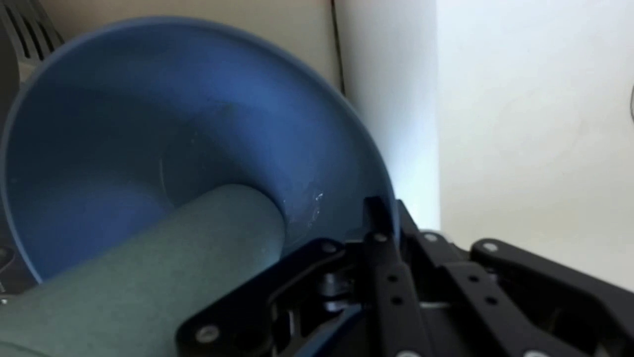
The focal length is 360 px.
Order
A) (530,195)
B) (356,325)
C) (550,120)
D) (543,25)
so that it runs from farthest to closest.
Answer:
(530,195), (550,120), (543,25), (356,325)

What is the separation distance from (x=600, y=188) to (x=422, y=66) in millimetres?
338

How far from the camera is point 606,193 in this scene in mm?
389

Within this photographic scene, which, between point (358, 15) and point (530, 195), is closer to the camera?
point (358, 15)

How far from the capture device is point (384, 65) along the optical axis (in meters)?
0.167

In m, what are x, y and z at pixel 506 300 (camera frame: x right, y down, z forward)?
(0.046, 0.029, 0.089)

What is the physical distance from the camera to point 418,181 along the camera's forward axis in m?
0.188

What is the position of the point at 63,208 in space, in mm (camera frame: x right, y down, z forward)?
(-120, 13, 170)

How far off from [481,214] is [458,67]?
16.3 cm

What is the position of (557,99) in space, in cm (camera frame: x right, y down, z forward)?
(23.2, -7.8, 35.3)

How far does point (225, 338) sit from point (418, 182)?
134 mm

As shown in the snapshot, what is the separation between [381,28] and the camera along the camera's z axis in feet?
0.532

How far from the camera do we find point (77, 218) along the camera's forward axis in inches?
6.95

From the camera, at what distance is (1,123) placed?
190mm

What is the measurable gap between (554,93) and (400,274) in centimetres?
34.2

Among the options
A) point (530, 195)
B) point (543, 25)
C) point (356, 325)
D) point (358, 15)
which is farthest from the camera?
point (530, 195)

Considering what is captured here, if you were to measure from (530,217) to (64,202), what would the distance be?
42.5 cm

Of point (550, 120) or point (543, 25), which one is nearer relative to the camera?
point (543, 25)

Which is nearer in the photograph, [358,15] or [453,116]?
[358,15]

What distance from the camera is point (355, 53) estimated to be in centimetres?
17.0

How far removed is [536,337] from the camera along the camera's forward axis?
7.3 centimetres

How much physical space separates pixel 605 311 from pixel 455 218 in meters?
0.321

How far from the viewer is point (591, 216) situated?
40.1cm
